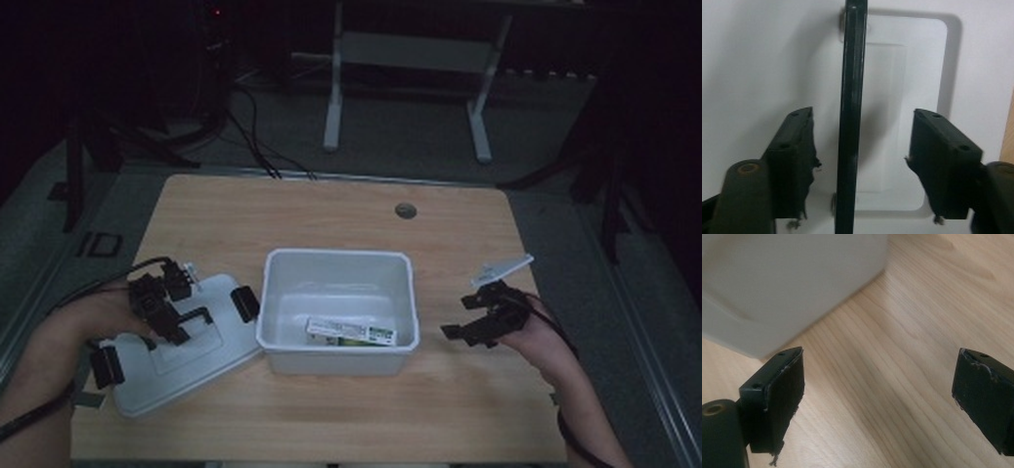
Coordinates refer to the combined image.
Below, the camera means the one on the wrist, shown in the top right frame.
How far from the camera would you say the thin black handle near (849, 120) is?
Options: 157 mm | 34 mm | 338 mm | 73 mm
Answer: 73 mm
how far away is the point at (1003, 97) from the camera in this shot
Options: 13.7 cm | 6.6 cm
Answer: 13.7 cm
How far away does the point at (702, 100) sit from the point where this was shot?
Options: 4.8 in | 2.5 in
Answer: 4.8 in
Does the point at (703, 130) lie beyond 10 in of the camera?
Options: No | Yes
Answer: No
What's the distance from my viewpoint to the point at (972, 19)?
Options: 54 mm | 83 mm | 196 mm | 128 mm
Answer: 128 mm
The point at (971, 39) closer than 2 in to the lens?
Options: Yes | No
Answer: No
